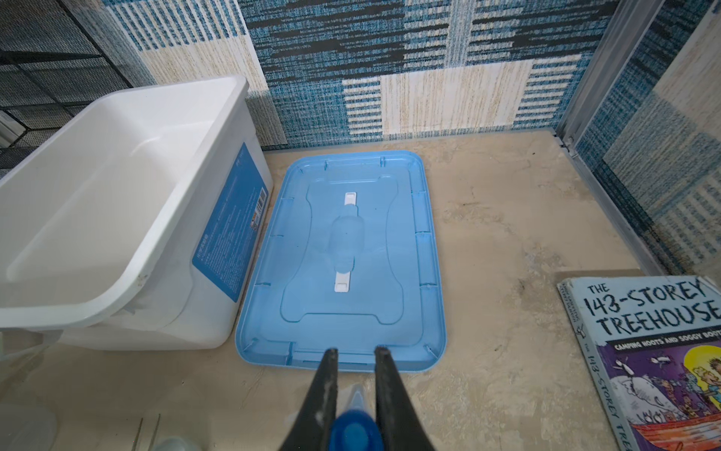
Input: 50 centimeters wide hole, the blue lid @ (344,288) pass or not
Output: Yep
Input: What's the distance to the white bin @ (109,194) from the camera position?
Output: 36.3 centimeters
